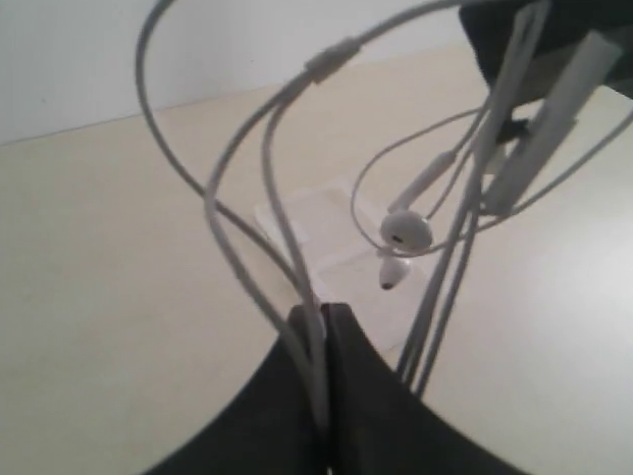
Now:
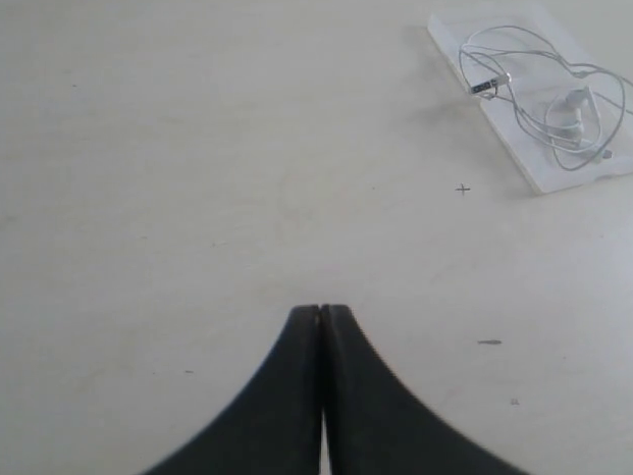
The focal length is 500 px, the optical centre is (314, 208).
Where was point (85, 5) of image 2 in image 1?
out of view
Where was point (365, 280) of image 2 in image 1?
out of view
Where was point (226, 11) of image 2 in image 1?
[62, 232]
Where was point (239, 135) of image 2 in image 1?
[80, 366]
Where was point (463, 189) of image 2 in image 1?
hidden
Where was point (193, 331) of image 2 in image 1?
out of view
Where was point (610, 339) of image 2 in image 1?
out of view
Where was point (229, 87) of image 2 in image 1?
[68, 314]
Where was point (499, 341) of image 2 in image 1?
out of view
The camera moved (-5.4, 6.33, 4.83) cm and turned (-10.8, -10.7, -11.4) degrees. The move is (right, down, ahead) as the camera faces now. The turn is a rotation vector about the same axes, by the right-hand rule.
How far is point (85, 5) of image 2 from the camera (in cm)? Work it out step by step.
Same point in image 1: out of view, so can't triangulate
Depth: about 40.2 cm
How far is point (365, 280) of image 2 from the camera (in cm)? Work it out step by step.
Same point in image 1: out of view, so can't triangulate
Depth: about 29.4 cm
